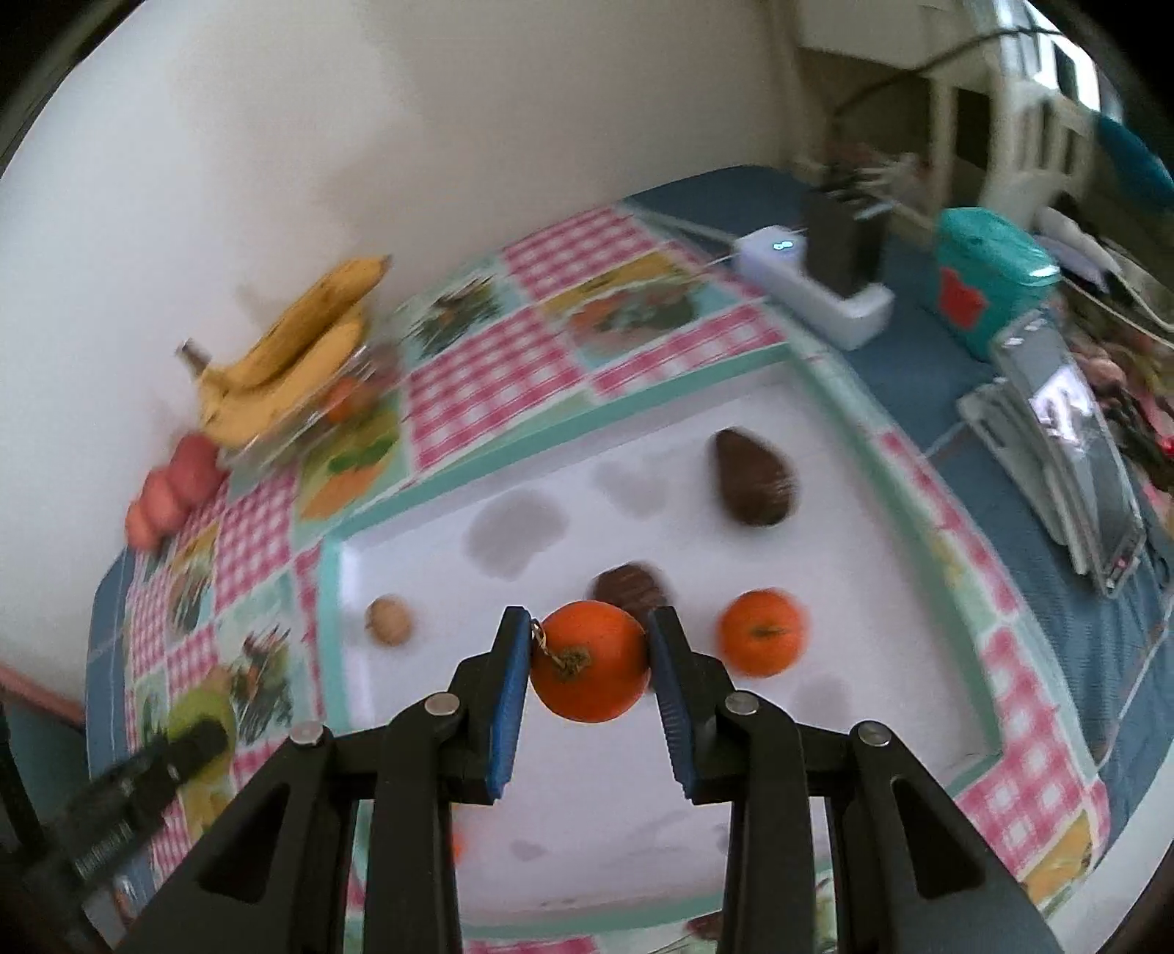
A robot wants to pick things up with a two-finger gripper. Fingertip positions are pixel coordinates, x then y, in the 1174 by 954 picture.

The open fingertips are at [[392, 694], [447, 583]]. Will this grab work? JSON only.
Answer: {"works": false, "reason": "slips"}

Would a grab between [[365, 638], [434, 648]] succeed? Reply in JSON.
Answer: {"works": true}

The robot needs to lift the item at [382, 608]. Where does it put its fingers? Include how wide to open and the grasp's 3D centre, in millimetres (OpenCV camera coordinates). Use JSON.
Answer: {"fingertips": [[388, 664], [414, 588]], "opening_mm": 46, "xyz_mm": [-103, 68, 230]}

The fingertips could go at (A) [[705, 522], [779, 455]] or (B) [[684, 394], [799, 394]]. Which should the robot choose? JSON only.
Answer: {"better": "A", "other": "misses"}

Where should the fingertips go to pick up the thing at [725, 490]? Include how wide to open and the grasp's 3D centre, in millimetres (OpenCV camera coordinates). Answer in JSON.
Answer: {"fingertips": [[696, 491], [801, 476]], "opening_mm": 54, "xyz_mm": [81, -10, 211]}

